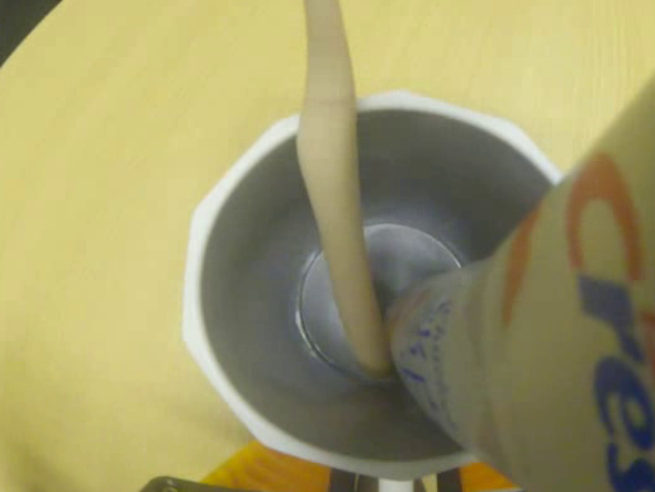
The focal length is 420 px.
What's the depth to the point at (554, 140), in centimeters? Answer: 17.9 centimeters
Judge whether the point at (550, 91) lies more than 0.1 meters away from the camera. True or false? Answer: true
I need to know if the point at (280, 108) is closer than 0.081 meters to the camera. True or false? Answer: false
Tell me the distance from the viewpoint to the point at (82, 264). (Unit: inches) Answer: 7.9 inches
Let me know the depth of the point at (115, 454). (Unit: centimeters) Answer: 17.2 centimeters
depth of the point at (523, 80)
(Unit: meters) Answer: 0.191 meters
